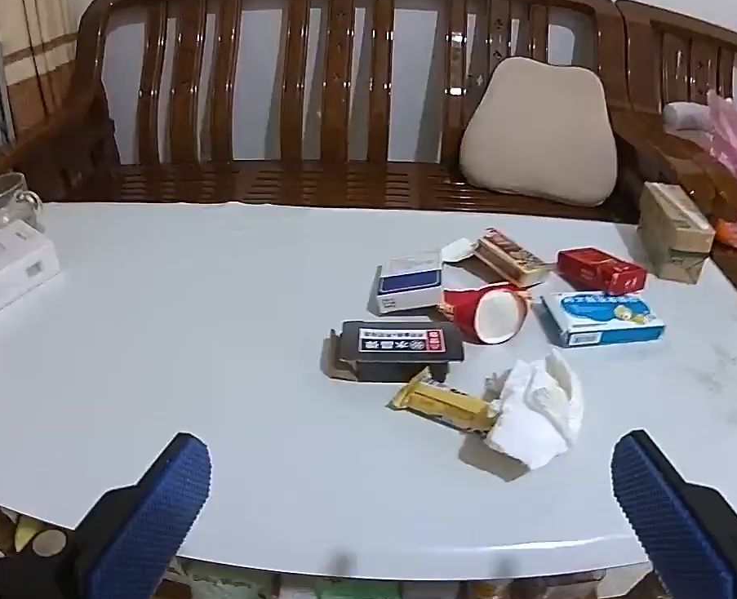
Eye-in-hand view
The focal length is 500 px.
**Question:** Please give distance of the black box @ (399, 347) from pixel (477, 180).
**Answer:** The real-world distance between the black box @ (399, 347) and pixel (477, 180) is approximately 95.3 cm.

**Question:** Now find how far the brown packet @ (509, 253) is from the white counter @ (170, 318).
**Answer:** The estimated distance from the brown packet @ (509, 253) to the white counter @ (170, 318) is 34.2 cm.

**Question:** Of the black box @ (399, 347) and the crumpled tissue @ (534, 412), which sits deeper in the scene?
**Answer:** Between the black box @ (399, 347) and the crumpled tissue @ (534, 412), the greater distance from the camera belongs to the black box.

